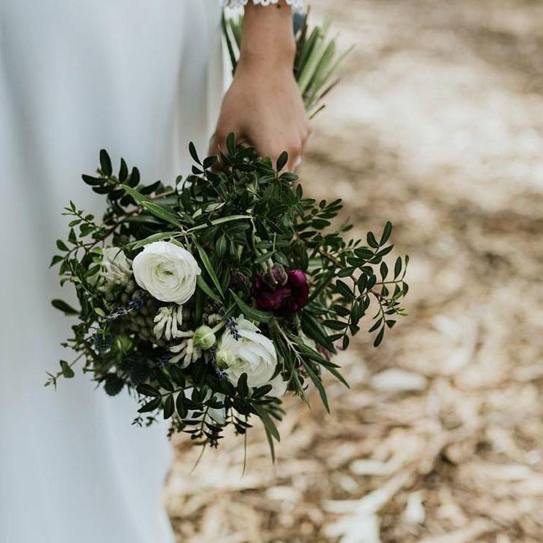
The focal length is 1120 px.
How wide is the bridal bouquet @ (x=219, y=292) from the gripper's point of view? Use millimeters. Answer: approximately 283 mm
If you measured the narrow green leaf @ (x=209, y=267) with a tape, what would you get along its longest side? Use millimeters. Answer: approximately 49 mm
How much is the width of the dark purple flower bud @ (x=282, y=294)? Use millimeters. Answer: approximately 44 mm
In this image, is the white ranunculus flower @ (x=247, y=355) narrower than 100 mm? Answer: yes
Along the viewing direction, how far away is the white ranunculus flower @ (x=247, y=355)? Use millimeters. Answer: approximately 858 mm
